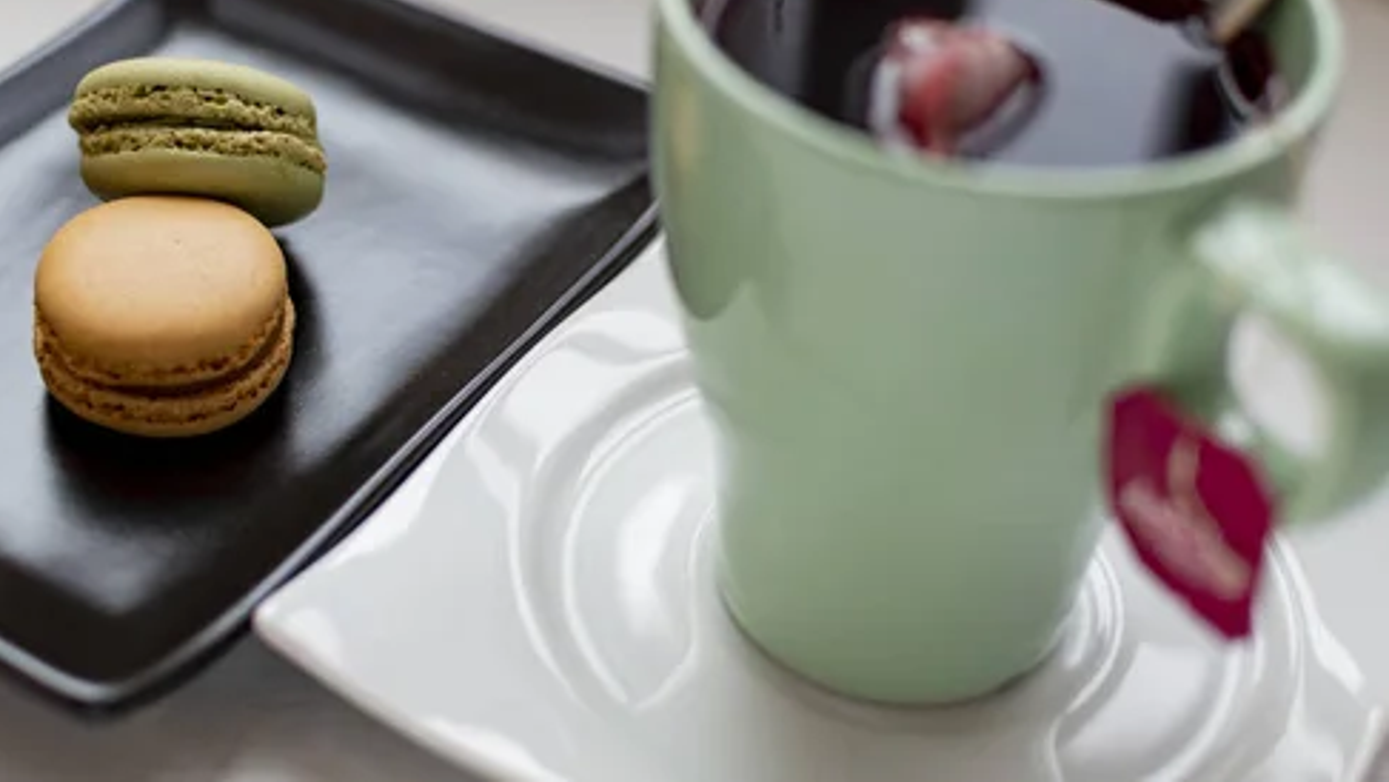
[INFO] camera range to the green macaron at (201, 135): 48.5 cm
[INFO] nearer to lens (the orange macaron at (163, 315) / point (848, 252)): Point (848, 252)
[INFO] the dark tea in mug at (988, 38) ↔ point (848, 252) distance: 3.7 cm
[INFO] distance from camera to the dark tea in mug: 37.6 cm
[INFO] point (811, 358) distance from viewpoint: 37.7 cm
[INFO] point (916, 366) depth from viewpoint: 36.9 cm
